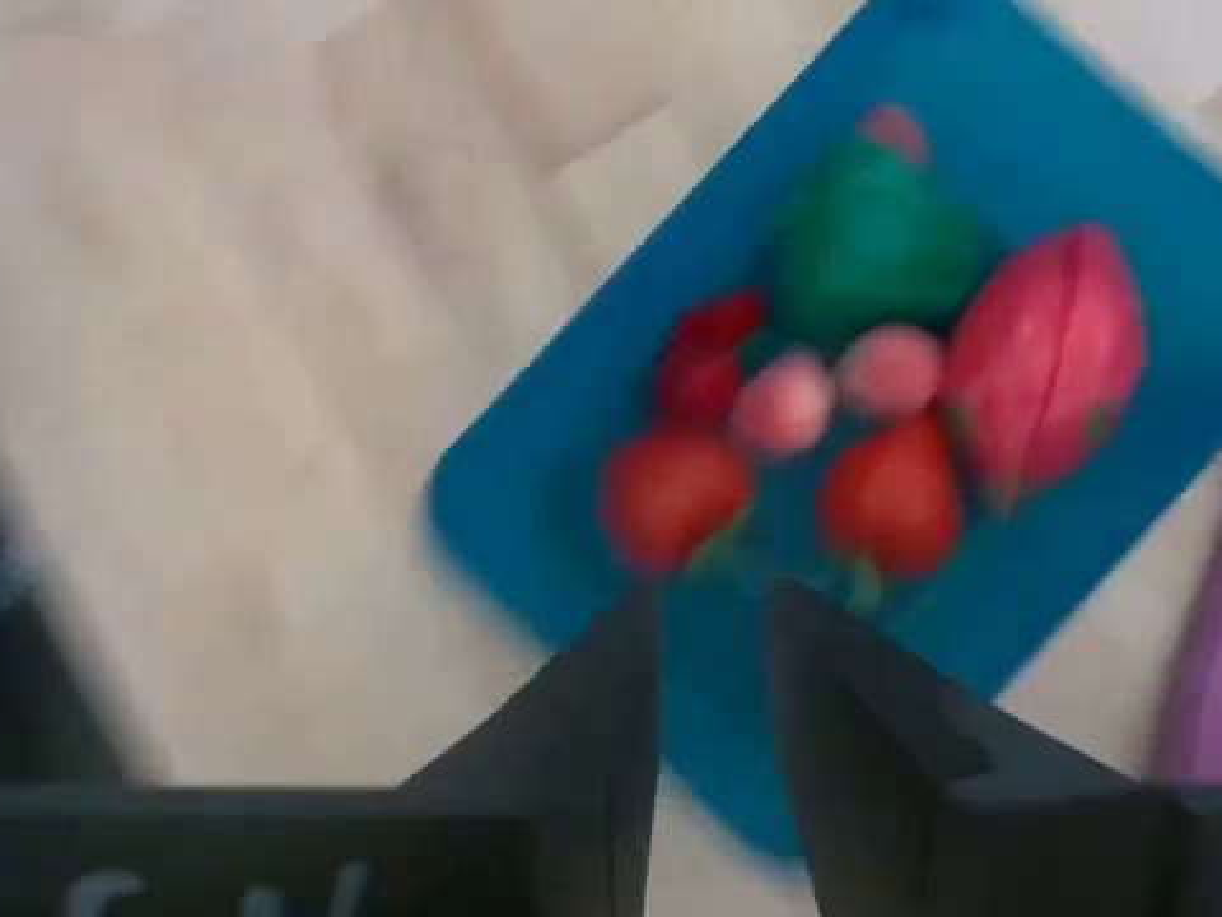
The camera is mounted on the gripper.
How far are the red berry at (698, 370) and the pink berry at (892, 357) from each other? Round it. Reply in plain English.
2 inches
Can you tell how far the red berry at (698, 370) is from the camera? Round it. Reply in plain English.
Around 9 inches.
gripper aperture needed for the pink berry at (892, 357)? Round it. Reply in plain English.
It measures about 1 inch.
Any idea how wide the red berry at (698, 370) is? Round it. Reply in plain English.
Best guess: 1 inch.
